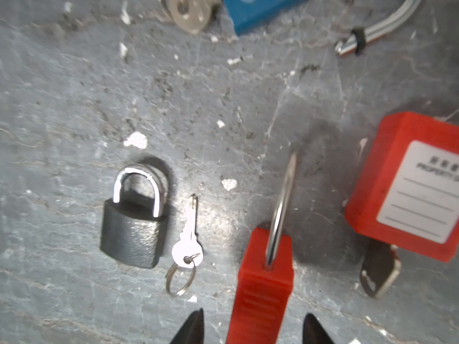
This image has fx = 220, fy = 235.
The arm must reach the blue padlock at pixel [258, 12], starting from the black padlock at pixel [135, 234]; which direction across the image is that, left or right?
Right
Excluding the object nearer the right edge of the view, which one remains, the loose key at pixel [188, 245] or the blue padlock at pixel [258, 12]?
The loose key
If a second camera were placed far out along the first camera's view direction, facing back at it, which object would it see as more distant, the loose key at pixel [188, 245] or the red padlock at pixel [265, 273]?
The red padlock
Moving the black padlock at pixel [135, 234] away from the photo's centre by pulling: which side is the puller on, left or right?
Left
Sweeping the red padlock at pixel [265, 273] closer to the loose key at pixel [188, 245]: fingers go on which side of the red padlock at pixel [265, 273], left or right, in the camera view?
Right
